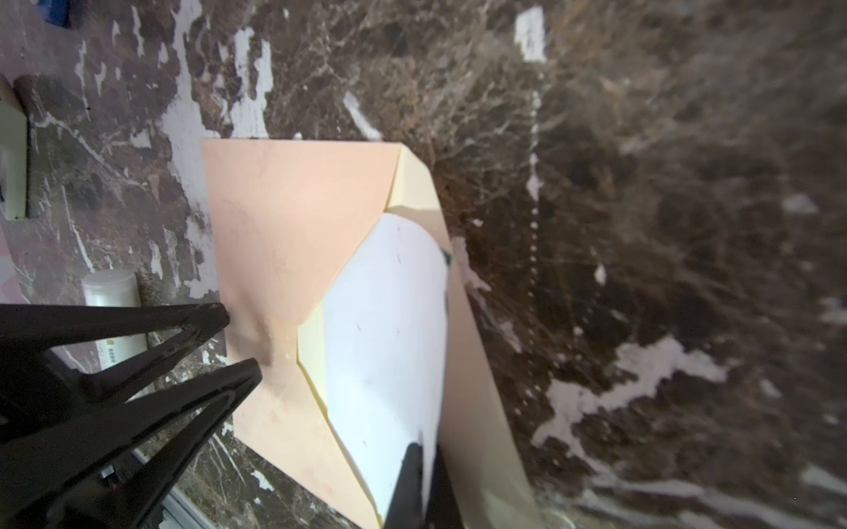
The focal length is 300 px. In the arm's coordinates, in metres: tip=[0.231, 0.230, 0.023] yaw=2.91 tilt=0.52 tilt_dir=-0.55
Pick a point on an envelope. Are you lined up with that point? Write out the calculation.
Envelope: pixel (298, 197)
Spot straight below the gripper: (430, 414)
Gap right in the image ≈ -0.060 m
Gap up in the image ≈ 0.065 m
Image right, in the arm's axes = (cos(yaw), sin(yaw)) = (cos(2.91), sin(2.91)) = (-0.973, 0.230)
Image up, in the arm's axes = (-sin(yaw), cos(yaw)) = (-0.230, -0.973)
Move = gap right · image right + gap up · image up = -0.060 · (-0.973, 0.230) + 0.065 · (-0.230, -0.973) = (0.043, -0.077) m
Goal = tip + move = (0.231, 0.230) + (0.043, -0.077) = (0.274, 0.153) m
Length of the move = √(0.043² + (-0.077)²) = 0.088 m
Lined up (within 0.02 m)? 0.088 ≥ 0.02, so no
